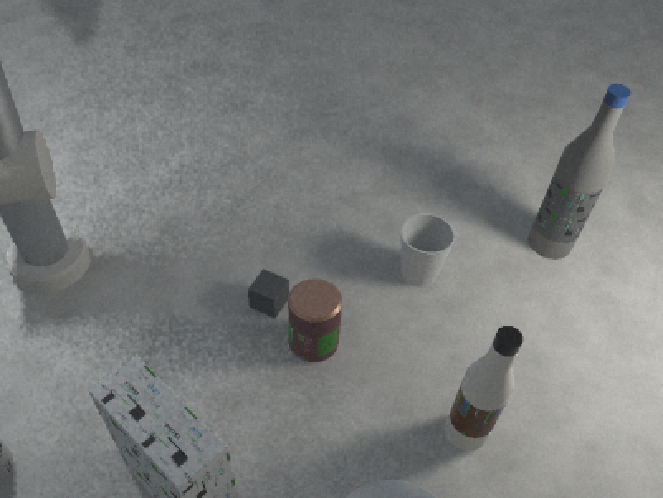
| depth at the can at (x=314, y=320) | 869mm |
| depth of the cup at (x=424, y=239) | 1058mm |
| the box at (x=169, y=450) z-depth | 633mm |
| the cup at (x=424, y=239)–the box at (x=169, y=450) distance | 566mm |
